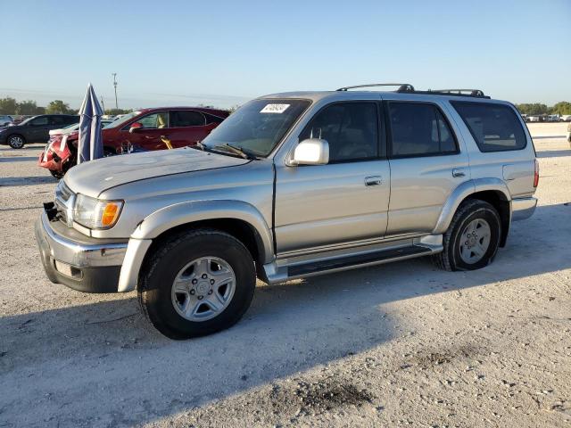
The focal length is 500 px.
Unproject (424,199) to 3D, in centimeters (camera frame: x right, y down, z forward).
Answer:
(135, -14, 482)

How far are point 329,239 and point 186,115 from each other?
859 cm

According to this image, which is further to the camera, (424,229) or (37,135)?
(37,135)

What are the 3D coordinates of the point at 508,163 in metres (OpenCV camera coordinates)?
(2.44, -0.55, 5.43)

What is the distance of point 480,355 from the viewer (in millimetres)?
3531

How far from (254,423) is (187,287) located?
1.28 meters

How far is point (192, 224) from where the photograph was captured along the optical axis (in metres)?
3.73

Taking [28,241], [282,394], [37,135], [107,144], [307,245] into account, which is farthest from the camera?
[37,135]

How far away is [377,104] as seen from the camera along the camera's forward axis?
4.68 metres

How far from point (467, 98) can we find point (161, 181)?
3.56 m

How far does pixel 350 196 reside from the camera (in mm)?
4324

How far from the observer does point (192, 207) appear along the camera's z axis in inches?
141

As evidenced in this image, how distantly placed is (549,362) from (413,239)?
5.88 feet

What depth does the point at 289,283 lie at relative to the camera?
16.3 ft

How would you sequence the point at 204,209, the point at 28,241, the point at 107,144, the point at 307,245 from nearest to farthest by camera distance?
the point at 204,209 < the point at 307,245 < the point at 28,241 < the point at 107,144

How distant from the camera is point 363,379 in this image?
321 cm

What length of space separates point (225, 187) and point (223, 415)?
1.64m

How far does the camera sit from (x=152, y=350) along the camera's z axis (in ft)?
11.7

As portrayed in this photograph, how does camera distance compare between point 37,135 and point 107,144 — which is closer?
point 107,144

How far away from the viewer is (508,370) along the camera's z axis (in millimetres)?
3326

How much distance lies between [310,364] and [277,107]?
2363 millimetres

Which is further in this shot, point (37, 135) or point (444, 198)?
point (37, 135)

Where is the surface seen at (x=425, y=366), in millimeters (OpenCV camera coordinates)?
(947, 1038, 3363)
